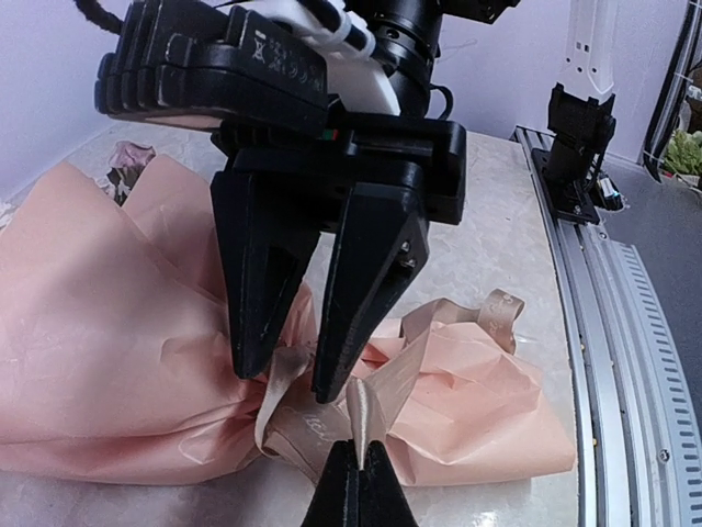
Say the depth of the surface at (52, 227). 12.8 cm
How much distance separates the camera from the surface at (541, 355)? 27.6 cm
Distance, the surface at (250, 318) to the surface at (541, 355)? 24.0 cm
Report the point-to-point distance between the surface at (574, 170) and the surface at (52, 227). 53.8 cm
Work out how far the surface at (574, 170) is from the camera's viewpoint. 44.6 cm
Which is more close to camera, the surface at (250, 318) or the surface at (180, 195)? The surface at (250, 318)
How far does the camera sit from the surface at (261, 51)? 6.7 cm
